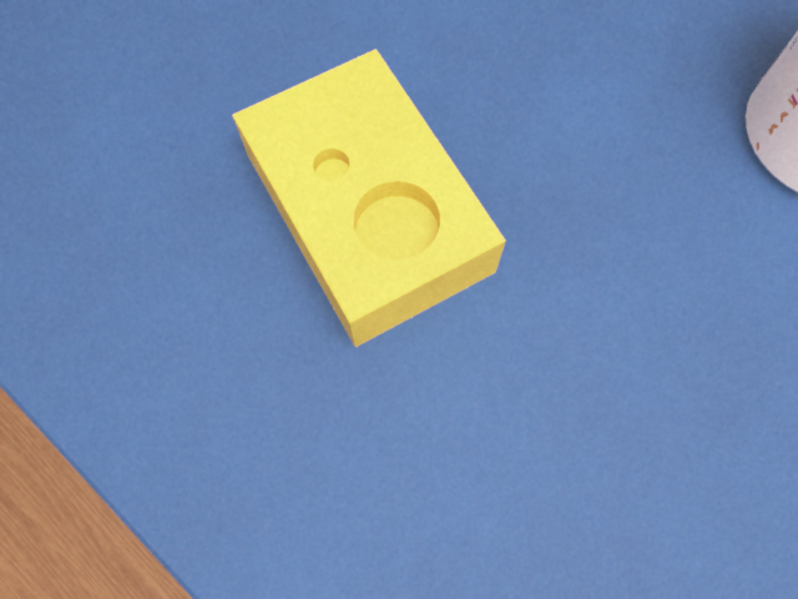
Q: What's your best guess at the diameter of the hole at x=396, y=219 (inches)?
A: 1.3 inches.
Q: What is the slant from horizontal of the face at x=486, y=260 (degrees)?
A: 90 deg.
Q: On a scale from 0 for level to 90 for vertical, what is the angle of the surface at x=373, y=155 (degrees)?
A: 0 deg.
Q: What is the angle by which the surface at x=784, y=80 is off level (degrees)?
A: 90 deg.
